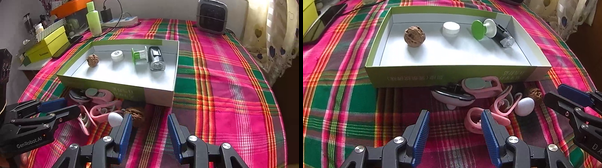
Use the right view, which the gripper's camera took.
Work out whether the green-and-white spool at (482,29) or the black-and-white gadget at (452,97) is the more distant one. Tell me briefly.
=> Farther: the green-and-white spool
which one closer to camera, the white egg at (524,106) or the walnut at (414,36)? Tell me briefly.
=> The white egg is the nearer one.
Teleop here, how wide is the white cap at (451,29) so I can set the jaws, in centimeters? Tell me briefly.
=> About 2.7 centimetres across.
Camera distance of the white cap at (451,29), in centimeters? Tell me briefly.
=> The depth is 20.3 centimetres.
Can you tell me which is farther away, the black lamp at (502,36) or the shallow green-walled box at (455,74)? Tell me briefly.
=> The black lamp, by depth.
